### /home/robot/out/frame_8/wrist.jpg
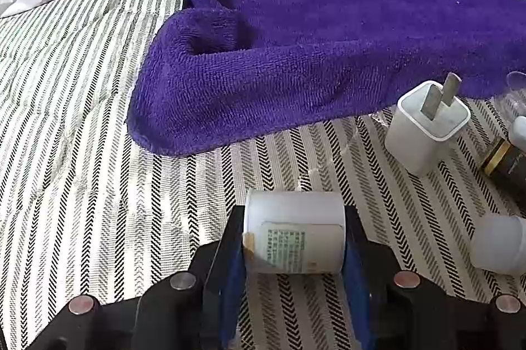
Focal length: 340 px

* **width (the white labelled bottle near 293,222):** 3 cm
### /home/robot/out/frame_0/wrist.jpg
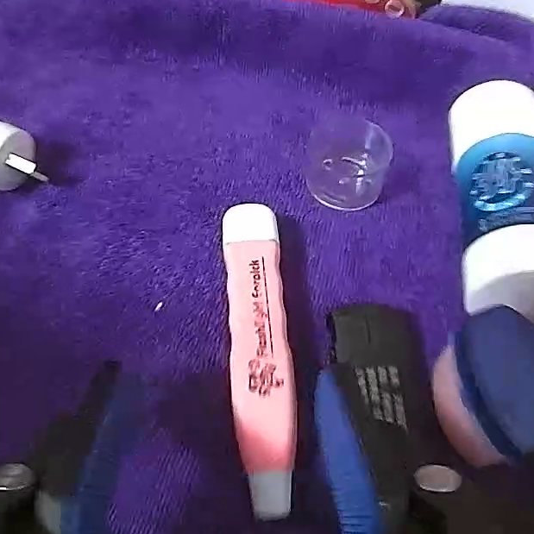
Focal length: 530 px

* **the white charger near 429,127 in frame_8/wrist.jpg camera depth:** 12 cm
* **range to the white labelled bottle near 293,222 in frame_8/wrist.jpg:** 10 cm
